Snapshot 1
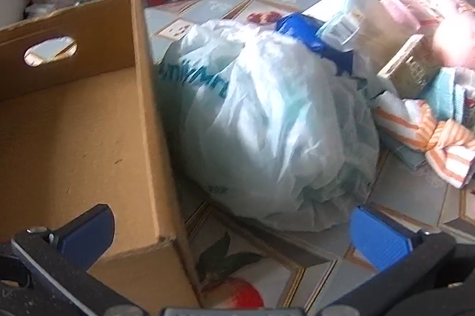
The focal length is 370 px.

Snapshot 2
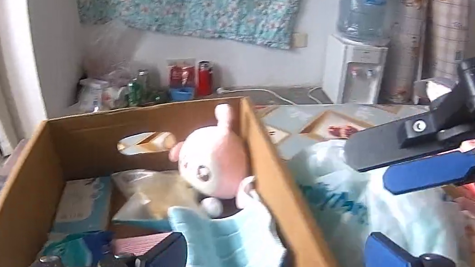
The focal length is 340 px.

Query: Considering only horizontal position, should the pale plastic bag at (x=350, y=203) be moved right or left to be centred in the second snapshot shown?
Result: left
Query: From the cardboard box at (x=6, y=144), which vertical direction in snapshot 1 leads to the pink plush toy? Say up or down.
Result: up
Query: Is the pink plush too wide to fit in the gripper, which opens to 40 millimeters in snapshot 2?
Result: yes
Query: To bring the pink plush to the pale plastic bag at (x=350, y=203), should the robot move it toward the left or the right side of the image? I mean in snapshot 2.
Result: right
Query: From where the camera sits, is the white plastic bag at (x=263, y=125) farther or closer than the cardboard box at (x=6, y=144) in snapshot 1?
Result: closer
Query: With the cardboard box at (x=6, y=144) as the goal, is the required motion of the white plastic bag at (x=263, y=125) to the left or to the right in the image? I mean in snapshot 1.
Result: left
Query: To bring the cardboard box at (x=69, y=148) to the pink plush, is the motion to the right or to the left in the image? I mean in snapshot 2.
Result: right
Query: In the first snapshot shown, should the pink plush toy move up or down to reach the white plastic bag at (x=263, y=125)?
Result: down
